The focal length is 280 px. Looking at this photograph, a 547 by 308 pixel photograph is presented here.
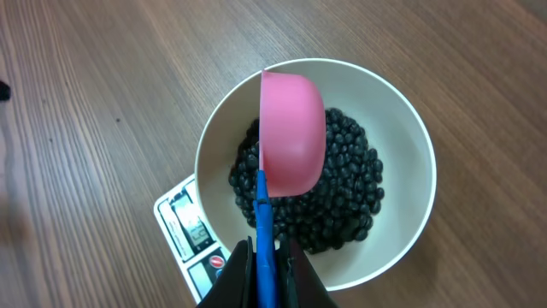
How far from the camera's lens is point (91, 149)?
1.123 ft

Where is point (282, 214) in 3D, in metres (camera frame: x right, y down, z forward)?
(0.010, 0.050, 0.230)

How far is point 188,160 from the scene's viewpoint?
1.047 ft

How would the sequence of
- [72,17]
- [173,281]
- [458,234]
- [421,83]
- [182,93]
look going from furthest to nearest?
[72,17]
[182,93]
[421,83]
[173,281]
[458,234]

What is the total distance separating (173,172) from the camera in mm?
318

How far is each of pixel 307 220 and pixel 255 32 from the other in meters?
0.249

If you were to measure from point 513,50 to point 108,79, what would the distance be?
487 millimetres

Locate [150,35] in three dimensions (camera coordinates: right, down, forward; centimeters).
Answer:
(-16.5, -16.2, 37.9)

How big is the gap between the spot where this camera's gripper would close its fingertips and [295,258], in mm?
20

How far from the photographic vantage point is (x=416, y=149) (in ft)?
0.646

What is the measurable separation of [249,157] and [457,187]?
0.207 meters

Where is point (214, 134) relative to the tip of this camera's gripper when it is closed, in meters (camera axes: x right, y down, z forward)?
(-0.044, -0.050, 0.124)

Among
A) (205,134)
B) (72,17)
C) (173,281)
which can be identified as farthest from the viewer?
(72,17)

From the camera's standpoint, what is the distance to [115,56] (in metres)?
0.377

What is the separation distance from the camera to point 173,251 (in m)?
0.277

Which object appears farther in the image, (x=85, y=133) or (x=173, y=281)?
(x=85, y=133)

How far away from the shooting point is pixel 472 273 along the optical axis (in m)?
0.249

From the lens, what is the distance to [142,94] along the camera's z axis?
35.4 centimetres

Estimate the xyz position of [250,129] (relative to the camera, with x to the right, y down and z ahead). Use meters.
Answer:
(-0.018, -0.022, 0.252)

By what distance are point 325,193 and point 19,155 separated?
392 millimetres

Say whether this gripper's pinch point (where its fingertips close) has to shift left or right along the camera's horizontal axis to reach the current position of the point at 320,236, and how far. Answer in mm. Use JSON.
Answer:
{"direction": "right", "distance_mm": 41}

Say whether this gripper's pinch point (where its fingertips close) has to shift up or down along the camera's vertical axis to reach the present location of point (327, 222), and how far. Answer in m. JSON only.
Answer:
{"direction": "down", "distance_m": 0.022}

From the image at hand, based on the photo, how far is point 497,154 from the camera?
27.4 cm

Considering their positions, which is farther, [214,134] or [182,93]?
[182,93]

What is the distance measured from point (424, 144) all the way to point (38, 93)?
0.472m

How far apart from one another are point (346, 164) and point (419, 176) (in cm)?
6.2
